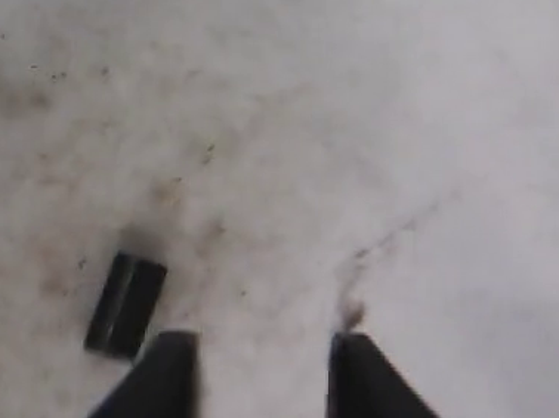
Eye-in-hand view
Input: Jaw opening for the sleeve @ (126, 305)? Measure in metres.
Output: 0.020 m
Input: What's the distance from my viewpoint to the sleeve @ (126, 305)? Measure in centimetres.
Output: 24.5 cm
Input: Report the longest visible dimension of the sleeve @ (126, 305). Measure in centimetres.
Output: 3.4 cm
